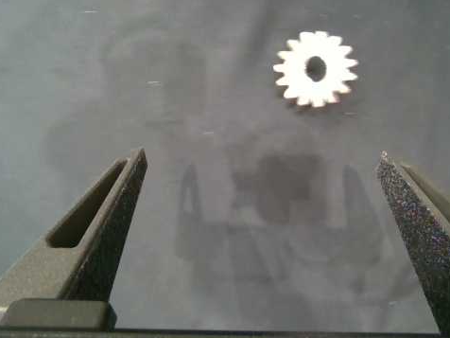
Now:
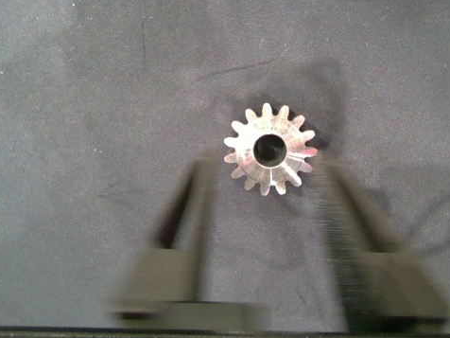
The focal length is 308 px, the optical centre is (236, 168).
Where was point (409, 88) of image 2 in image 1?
[419, 60]
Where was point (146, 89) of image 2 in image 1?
[207, 34]
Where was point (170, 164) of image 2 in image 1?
[215, 98]
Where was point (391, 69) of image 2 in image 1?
[406, 44]
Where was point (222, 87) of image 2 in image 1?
[269, 40]
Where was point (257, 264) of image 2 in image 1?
[276, 200]
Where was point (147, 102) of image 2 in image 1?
[205, 44]
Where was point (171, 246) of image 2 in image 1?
on the gripper
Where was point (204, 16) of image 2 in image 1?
out of view
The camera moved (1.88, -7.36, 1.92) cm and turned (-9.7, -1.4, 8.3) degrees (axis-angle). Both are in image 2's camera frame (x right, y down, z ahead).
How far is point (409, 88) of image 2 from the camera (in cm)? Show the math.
Match in image 1: (419, 60)
Lens distortion: small
Without the rotation = (419, 60) rotated by (9.7, 1.4, -8.3) degrees = (423, -35)
Disparity in y = -35 - 88 = -123 px
Pixels from centre = -35 - 168 = -203 px
Depth = (focal length × move down - pixels from centre × move ahead) / disparity = (308 × (-7.36) - (-203) × 1.92) / (-123) = (-2266.88 - (-389.76)) / (-123) = -1877.12 / (-123) = 15.3 cm
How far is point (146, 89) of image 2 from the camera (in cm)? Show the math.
Match in image 1: (207, 34)
Lens distortion: small
Without the rotation = (207, 34) rotated by (9.7, 1.4, -8.3) degrees = (187, -27)
Disparity in y = -27 - 89 = -116 px
Pixels from centre = -27 - 168 = -195 px
Depth = (focal length × move down - pixels from centre × move ahead) / disparity = (308 × (-7.36) - (-195) × 1.92) / (-116) = (-2266.88 - (-374.4)) / (-116) = -1892.48 / (-116) = 16.3 cm
